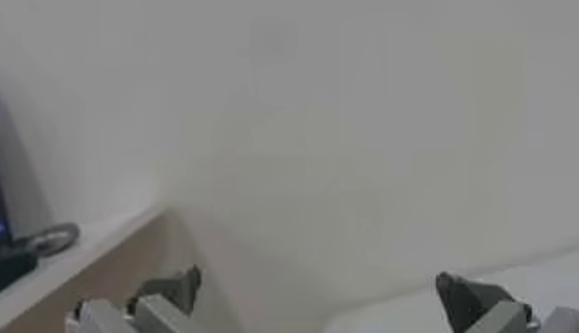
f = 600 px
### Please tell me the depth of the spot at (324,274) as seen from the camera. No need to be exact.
77 cm

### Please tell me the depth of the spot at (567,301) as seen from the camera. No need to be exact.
58 cm

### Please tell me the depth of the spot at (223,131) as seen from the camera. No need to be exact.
76 cm

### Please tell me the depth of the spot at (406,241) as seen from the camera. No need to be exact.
73 cm

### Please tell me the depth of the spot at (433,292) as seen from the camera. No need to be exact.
71 cm

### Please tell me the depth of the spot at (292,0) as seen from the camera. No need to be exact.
70 cm

